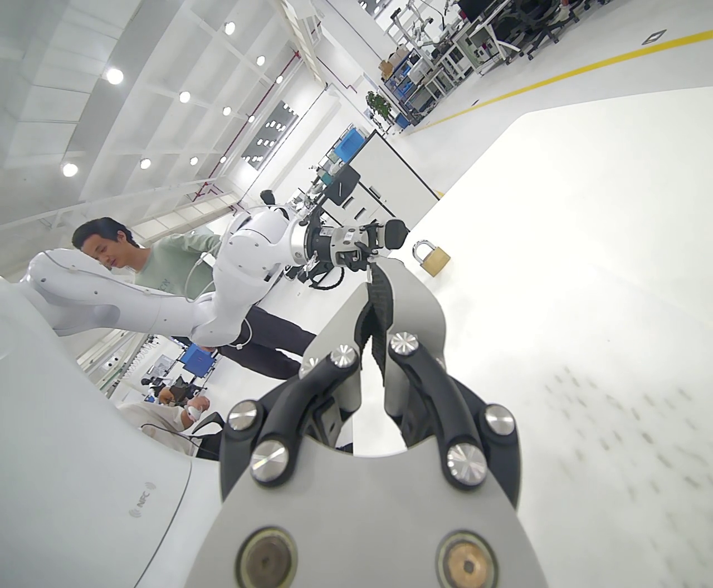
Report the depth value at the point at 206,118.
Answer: 4578 mm.
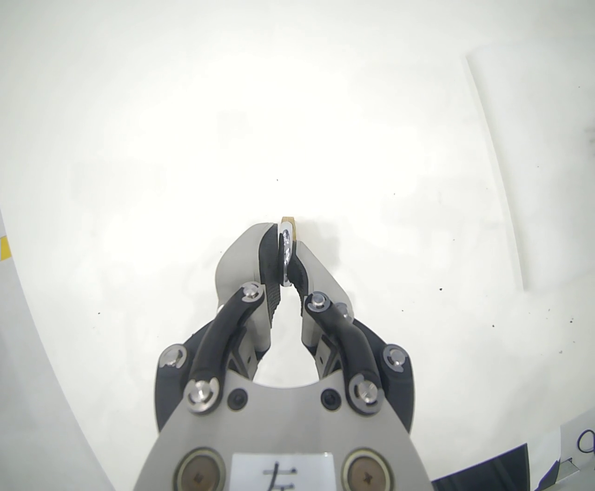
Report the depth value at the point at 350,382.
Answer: 62 mm.
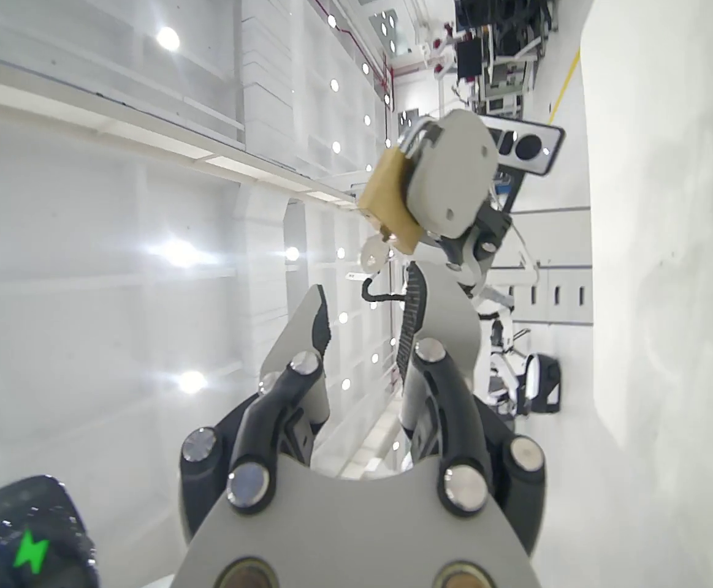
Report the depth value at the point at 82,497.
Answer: 2680 mm.
